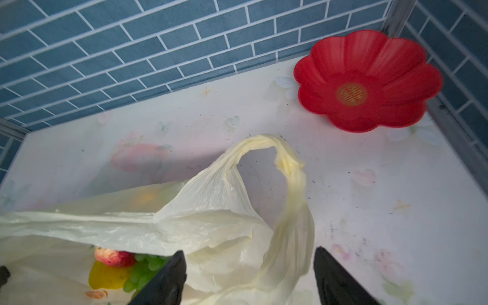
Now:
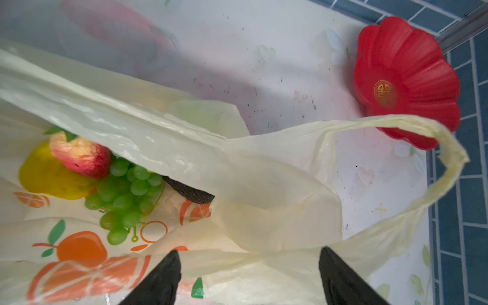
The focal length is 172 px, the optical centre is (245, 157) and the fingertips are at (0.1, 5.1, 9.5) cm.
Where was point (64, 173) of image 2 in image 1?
[110, 269]
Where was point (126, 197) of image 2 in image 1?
[147, 275]
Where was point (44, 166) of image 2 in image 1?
[99, 268]
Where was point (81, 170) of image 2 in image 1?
[114, 264]
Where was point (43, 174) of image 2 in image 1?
[98, 274]
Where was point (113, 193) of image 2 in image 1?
[139, 275]
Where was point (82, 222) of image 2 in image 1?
[123, 302]
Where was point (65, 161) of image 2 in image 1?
[103, 261]
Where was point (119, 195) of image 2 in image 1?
[142, 275]
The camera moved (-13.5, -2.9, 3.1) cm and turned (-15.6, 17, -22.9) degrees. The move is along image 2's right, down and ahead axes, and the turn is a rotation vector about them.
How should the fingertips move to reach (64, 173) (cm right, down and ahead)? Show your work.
In image 1: (110, 269)
Lens distortion: small
Without the rotation = (110, 269) rotated by (15.6, -17, 22.9) degrees = (-14, 156)
Parallax in x = -14 - 64 = -78 px
Pixels from centre = -14 - 245 = -259 px
Depth = (focal length · move right - pixels from centre · move ahead) / parallax = (172 · (-13.5) - (-259) · 3.1) / (-78) = (-2322 - (-802.9)) / (-78) = -1519.1 / (-78) = 19.5 cm
Right of the camera ≈ -20.7 cm
Down from the camera ≈ 1.7 cm
From the fingertips = (right, down, depth) - fingertips = (-20.7, 1.7, 19.5) - (0.1, 5.1, 9.5) = (-20.8, -3.4, 10.0) cm
Would the fingertips close on that exact spot? no
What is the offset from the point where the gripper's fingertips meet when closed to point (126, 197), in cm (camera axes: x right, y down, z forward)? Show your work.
In image 1: (147, 275)
Lens distortion: small
Without the rotation = (147, 275) rotated by (15.6, -17, 22.9) degrees = (44, 177)
Parallax in x = 44 - 126 = -82 px
Pixels from centre = 44 - 245 = -201 px
Depth = (focal length · move right - pixels from centre · move ahead) / parallax = (172 · (-13.5) - (-201) · 3.1) / (-82) = (-2322 - (-623.1)) / (-82) = -1698.9 / (-82) = 20.7 cm
Right of the camera ≈ -14.5 cm
Down from the camera ≈ 4.6 cm
From the fingertips = (right, down, depth) - fingertips = (-14.5, 4.6, 20.7) - (0.1, 5.1, 9.5) = (-14.6, -0.5, 11.2) cm
Would the fingertips close on that exact spot? no
